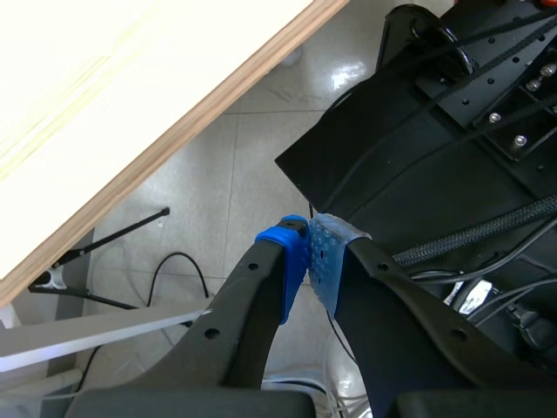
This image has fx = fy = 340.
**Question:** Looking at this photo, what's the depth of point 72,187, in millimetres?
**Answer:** 146 millimetres

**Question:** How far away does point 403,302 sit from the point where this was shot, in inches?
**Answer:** 2.8 inches

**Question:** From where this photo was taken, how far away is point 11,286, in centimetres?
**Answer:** 15.3 centimetres

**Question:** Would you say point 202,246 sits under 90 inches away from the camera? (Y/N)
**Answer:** Y

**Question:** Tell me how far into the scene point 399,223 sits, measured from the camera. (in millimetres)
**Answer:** 329 millimetres

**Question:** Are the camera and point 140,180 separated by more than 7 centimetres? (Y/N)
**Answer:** Y

